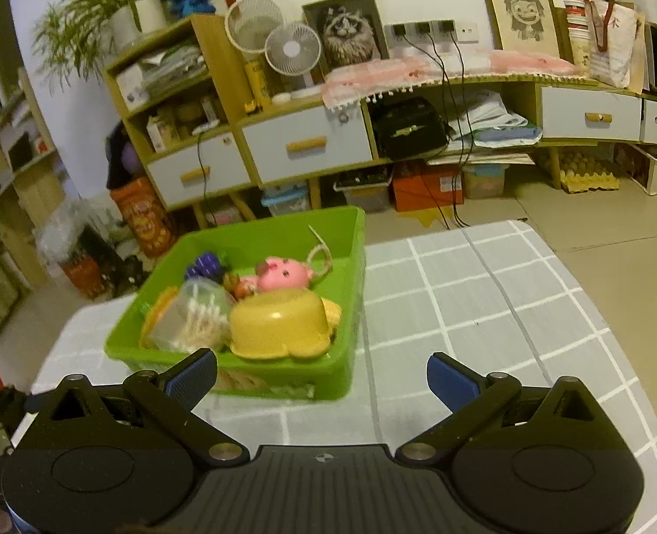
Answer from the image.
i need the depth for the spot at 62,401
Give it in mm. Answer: 59 millimeters.
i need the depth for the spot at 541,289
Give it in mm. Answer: 275 millimeters.
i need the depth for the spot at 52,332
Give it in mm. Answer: 1140 millimeters.
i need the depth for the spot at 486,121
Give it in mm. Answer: 824 millimeters.
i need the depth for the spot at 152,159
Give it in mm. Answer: 977 millimeters.
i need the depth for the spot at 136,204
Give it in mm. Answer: 1134 millimeters.
